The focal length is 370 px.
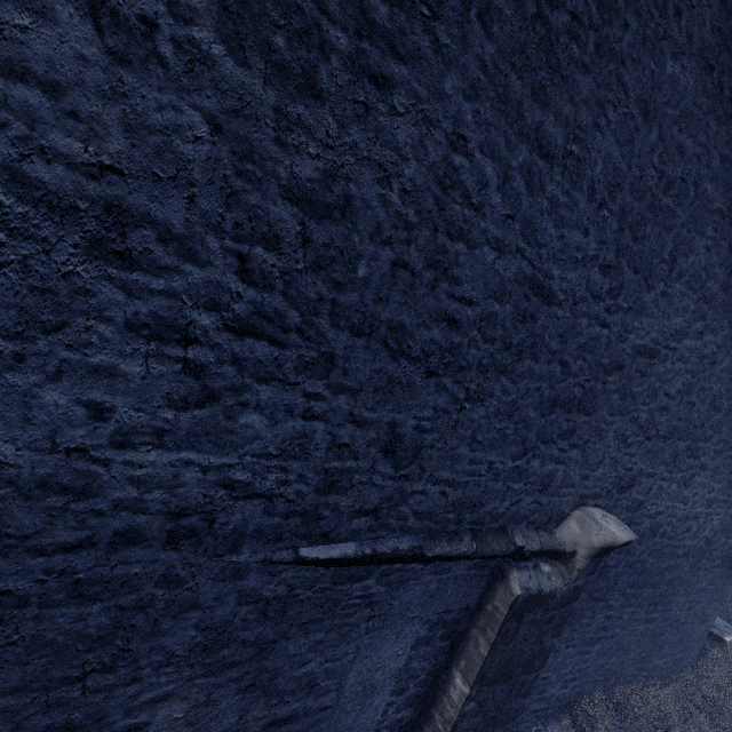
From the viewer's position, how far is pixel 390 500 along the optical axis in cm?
267

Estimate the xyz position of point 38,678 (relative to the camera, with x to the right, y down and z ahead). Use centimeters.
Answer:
(-163, 155, 182)

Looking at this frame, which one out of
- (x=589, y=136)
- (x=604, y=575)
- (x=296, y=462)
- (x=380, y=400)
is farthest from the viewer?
(x=604, y=575)

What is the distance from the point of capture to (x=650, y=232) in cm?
321

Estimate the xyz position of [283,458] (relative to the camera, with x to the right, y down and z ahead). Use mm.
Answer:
(-476, 529, 2102)

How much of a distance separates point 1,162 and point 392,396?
2001 millimetres

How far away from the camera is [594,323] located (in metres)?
3.25

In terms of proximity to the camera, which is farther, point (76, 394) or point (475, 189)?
point (475, 189)

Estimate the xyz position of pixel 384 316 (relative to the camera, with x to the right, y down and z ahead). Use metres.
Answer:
(0.11, -0.29, 2.15)

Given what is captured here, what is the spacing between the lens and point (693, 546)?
5.55 meters

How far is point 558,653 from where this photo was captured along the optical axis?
15.8 ft

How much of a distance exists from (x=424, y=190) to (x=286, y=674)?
11.3 ft

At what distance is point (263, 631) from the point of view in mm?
2463

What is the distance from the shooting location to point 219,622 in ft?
7.41

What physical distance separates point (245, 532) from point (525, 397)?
7.78 ft

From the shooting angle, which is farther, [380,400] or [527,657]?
[527,657]

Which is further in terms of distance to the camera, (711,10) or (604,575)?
(604,575)

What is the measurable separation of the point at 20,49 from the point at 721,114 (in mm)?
4759

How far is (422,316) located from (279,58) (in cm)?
142

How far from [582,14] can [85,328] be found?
3.20 metres

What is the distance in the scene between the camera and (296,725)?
296 centimetres

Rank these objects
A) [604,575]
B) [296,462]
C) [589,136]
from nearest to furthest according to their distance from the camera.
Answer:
[296,462], [589,136], [604,575]

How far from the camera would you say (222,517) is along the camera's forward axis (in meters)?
2.04
